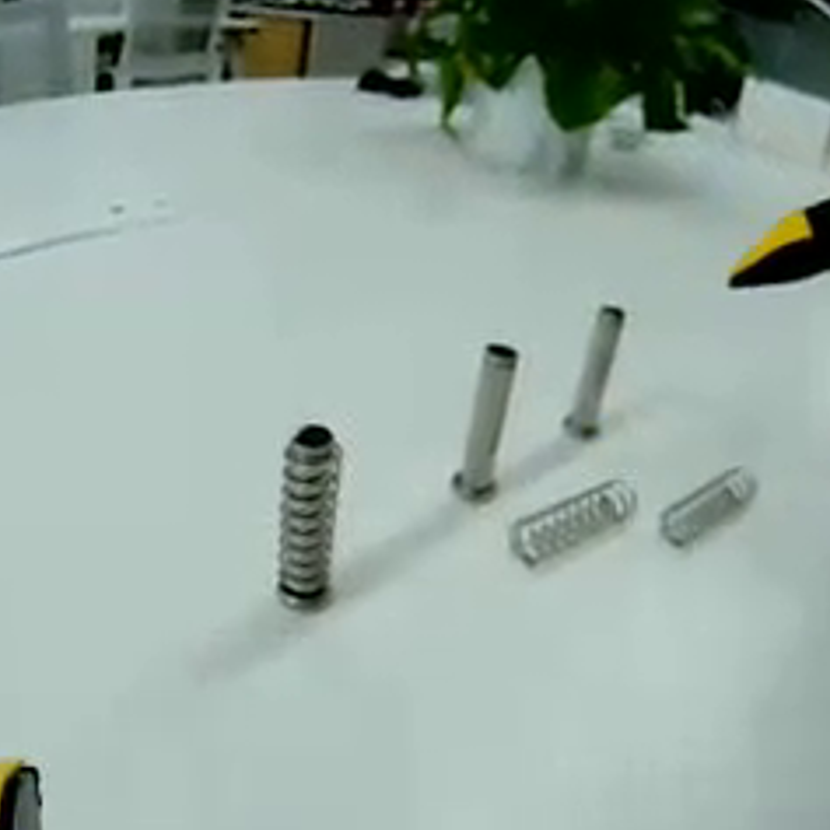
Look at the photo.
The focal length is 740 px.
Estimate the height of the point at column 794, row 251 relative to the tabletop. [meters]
0.095
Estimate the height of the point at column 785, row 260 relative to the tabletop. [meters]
0.089
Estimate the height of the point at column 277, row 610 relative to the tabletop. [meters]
0.000
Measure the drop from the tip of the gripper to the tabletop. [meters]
0.061
